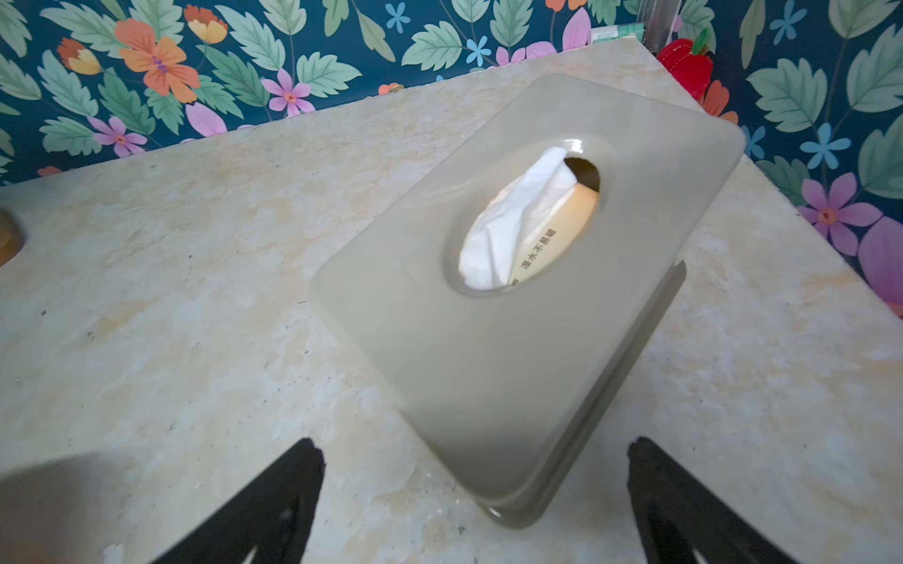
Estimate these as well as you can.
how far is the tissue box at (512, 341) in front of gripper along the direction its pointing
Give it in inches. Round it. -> Around 1 in forward.
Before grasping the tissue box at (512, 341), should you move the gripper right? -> yes
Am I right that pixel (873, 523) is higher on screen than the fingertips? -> No.
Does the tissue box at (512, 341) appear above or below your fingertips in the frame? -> In the frame, the tissue box at (512, 341) is above the fingertips.
